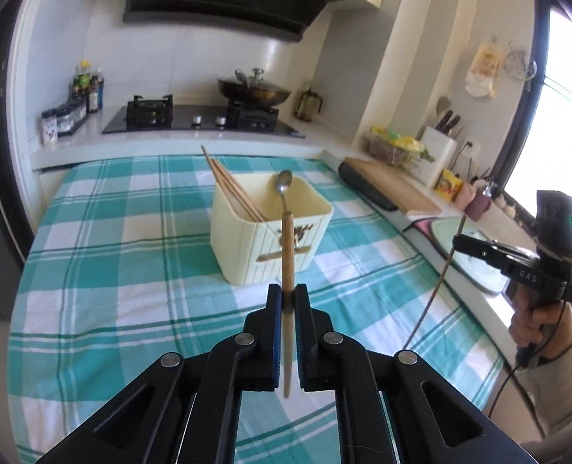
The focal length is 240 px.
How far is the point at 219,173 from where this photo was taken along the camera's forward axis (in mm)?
345

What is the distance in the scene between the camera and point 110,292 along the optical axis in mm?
272

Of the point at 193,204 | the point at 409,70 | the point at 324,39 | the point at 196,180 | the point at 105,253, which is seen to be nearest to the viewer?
the point at 105,253

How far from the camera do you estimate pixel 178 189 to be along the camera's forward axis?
514 millimetres

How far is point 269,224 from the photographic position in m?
0.30

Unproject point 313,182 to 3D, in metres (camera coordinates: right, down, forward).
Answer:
(0.084, -0.151, 0.726)

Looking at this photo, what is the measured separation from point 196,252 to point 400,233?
503 mm

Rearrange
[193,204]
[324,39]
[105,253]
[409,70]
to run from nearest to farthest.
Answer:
[105,253] < [193,204] < [409,70] < [324,39]

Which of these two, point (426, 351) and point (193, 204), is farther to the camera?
point (193, 204)

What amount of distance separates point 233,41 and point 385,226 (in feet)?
3.60

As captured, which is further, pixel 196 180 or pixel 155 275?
pixel 196 180

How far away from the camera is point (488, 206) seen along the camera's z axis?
747mm

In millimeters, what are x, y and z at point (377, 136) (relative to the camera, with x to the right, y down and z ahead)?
(394, -409, 922)

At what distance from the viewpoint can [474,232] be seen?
584 mm

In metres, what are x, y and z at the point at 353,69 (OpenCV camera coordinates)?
(0.321, -0.774, 0.922)

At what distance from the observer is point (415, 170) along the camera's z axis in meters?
0.92

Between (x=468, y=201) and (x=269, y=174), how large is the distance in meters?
0.88

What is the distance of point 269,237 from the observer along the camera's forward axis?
31.4 cm

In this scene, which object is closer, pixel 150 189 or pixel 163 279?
pixel 163 279

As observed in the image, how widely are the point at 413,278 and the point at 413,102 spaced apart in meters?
0.85

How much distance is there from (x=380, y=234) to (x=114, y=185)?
26.46 inches

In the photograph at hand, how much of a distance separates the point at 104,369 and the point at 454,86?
4.725 ft

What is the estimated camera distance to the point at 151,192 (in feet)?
1.57
